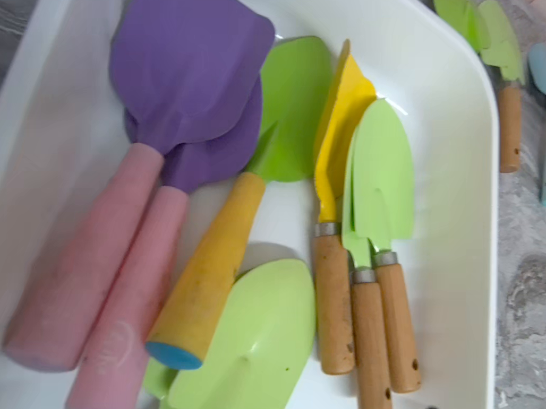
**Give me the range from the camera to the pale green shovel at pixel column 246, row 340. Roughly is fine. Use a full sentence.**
The distance between the lens and the pale green shovel at pixel column 246, row 340 is 19cm.

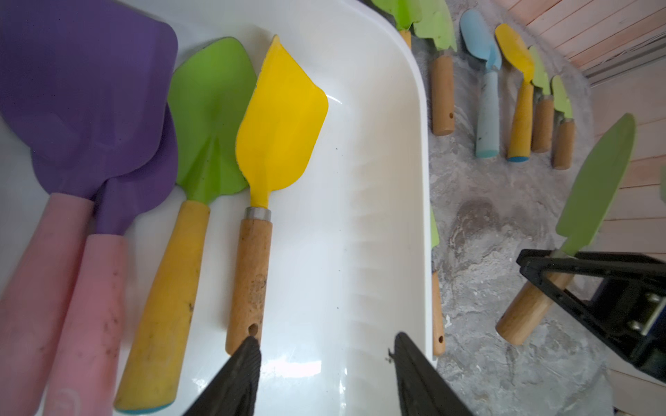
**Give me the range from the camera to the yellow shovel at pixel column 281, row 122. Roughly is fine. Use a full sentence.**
The distance between the lens and the yellow shovel at pixel column 281, row 122 is 16cm.

